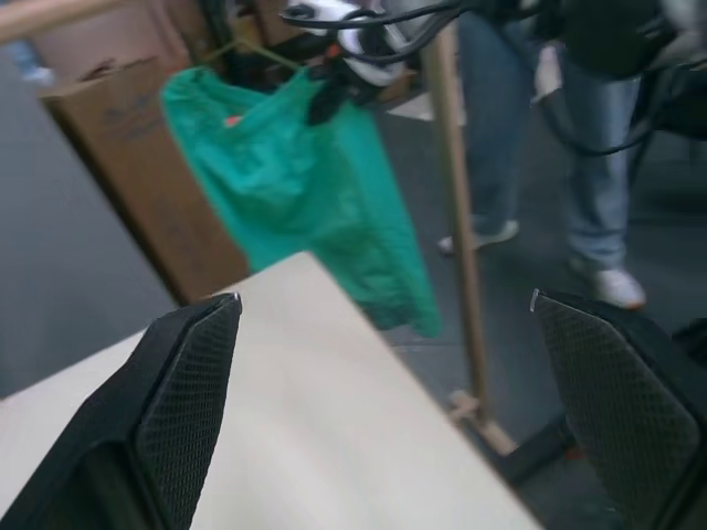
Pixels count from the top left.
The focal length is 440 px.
### Q: distance between the hanging shorts at (310,188) and the spot at (393,61)? Answer in a sentence.
The actual distance between the hanging shorts at (310,188) and the spot at (393,61) is close to 20.8 cm.

### Which is closer to the camera if you compare the hanging shorts at (310,188) and the spot at (399,368)? Answer in a sentence.
Between the hanging shorts at (310,188) and the spot at (399,368), the one more in the foreground is the spot at (399,368).

### Camera distance of the spot at (94,154)? Answer in a sentence.
By my estimate, the spot at (94,154) is 92.3 cm from the camera.

### Estimate the camera's range to the spot at (593,456). Answer in a sentence.
The estimated depth of the spot at (593,456) from the camera is 8.1 cm.

### How far does the camera sit from the spot at (177,129)? Answer in a sentence.
The picture puts the spot at (177,129) at a depth of 51.5 cm.

### Which of the spot at (393,61) and the spot at (327,150) is at the greater distance from the camera? Answer in a sentence.
Of the spot at (393,61) and the spot at (327,150), the one sitting further away is the spot at (327,150).

### Distance of the spot at (248,140) from the lens? Answer in a sentence.
The range from the camera to the spot at (248,140) is 51.9 cm.

### The spot at (399,368) to the spot at (327,150), how far? Answer in a sentence.
As the crow flies, the spot at (399,368) to the spot at (327,150) is 26.2 cm.

